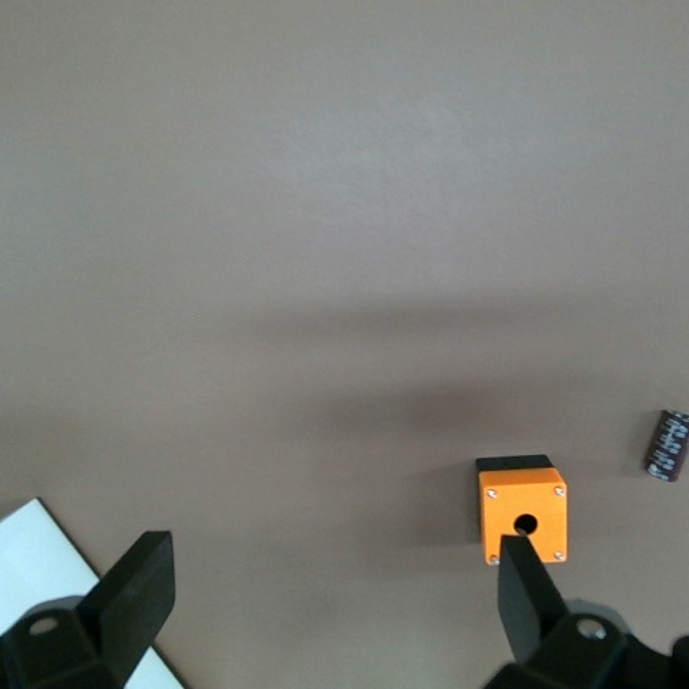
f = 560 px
Prompt: how far away is the orange box at (523, 488) from the camera in this shot
Report lengths in inches.
Response: 19.0

Prompt: Measure the sideways offset of the orange box at (523, 488) from the jaws. Report lengths in inches. Positive means right.
Response: 5.5

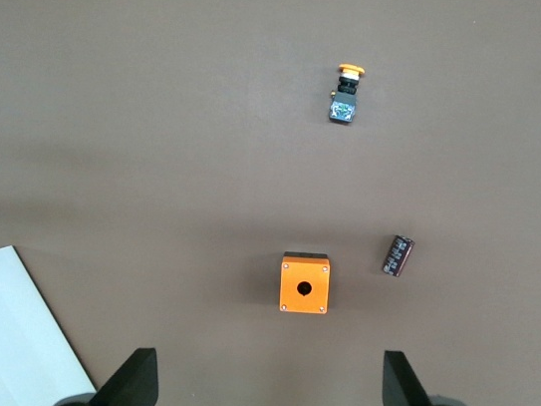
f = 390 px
Prompt: how far away is the orange box at (304, 270) from the camera in this shot
Report lengths in inches.
Response: 22.6

Prompt: Measure the sideways offset of the orange box at (304, 270) from the jaws. Report lengths in inches. Count right as positive.
Response: 0.9

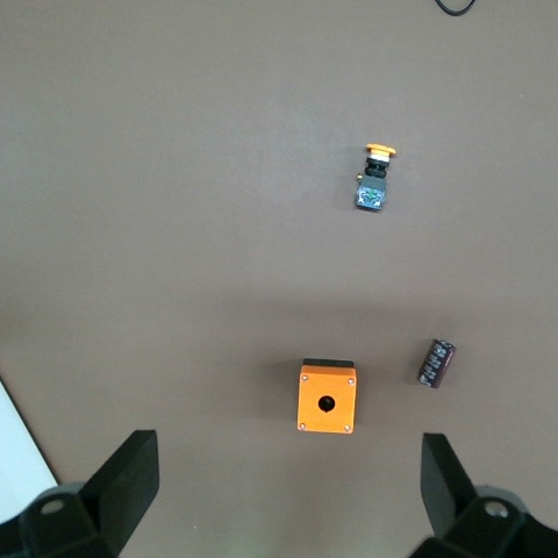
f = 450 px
Prompt: how far away is the orange box at (327, 394) from the camera in this shot
Report lengths in inches.
Response: 22.4

Prompt: Measure the sideways offset of the orange box at (327, 394) from the jaws. Report lengths in inches. Count right as positive.
Response: 0.7

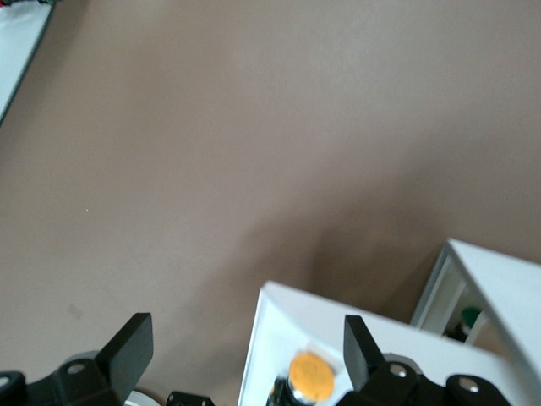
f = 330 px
Prompt: how far away is the orange-yellow button at (310, 374) from the camera in this shot
Report lengths in inches.
Response: 10.0

Prompt: Measure the sideways offset of the orange-yellow button at (310, 374) from the jaws. Report lengths in inches. Use signs: + is right.
Response: 1.6

